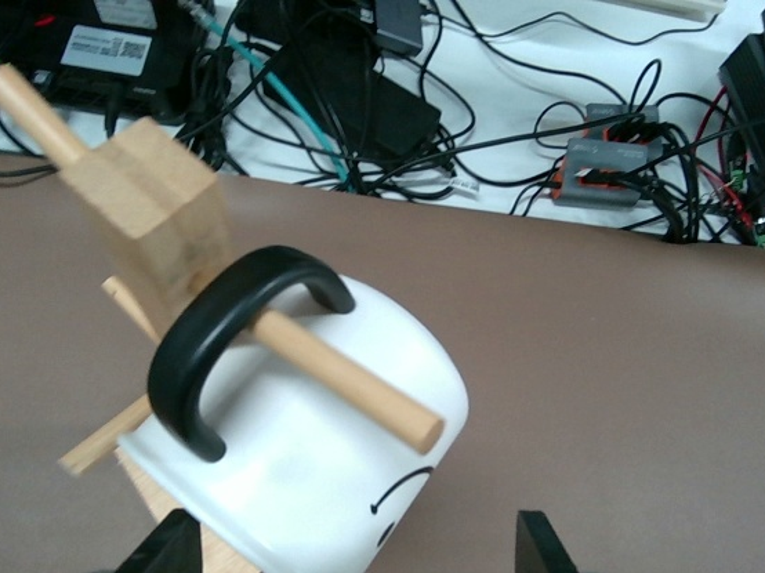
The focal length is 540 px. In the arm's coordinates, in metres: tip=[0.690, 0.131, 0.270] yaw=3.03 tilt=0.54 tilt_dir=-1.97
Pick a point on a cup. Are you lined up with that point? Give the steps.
Cup: pixel (318, 468)
Going straight down, the gripper lands at: (358, 539)
Error right in the picture: about -0.013 m
Error up in the picture: about 0.019 m
Picture right, in the arm's axes = (cos(yaw), sin(yaw)) = (cos(3.03), sin(3.03)) = (-0.994, 0.111)
Picture up, in the arm's axes = (-sin(yaw), cos(yaw)) = (-0.111, -0.994)
Move = error right * picture right + error up * picture up = -0.013 * (-0.994, 0.111) + 0.019 * (-0.111, -0.994) = (0.011, -0.020) m
New position = tip + move = (0.690, 0.131) + (0.011, -0.020) = (0.701, 0.111) m
Distance to move = sqrt(0.011^2 + (-0.020)^2) = 0.023 m
Lined up (within 0.02 m)? 0.023 >= 0.02, so no
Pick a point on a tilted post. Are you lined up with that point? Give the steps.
Tilted post: pixel (153, 207)
Going straight down, the gripper lands at: (358, 539)
Error right in the picture: about -0.054 m
Error up in the picture: about 0.065 m
Picture right, in the arm's axes = (cos(yaw), sin(yaw)) = (cos(3.03), sin(3.03)) = (-0.994, 0.111)
Picture up, in the arm's axes = (-sin(yaw), cos(yaw)) = (-0.111, -0.994)
Move = error right * picture right + error up * picture up = -0.054 * (-0.994, 0.111) + 0.065 * (-0.111, -0.994) = (0.046, -0.071) m
New position = tip + move = (0.690, 0.131) + (0.046, -0.071) = (0.736, 0.060) m
Distance to move = sqrt(0.046^2 + (-0.071)^2) = 0.085 m
Lined up (within 0.02 m)? 0.085 >= 0.02, so no
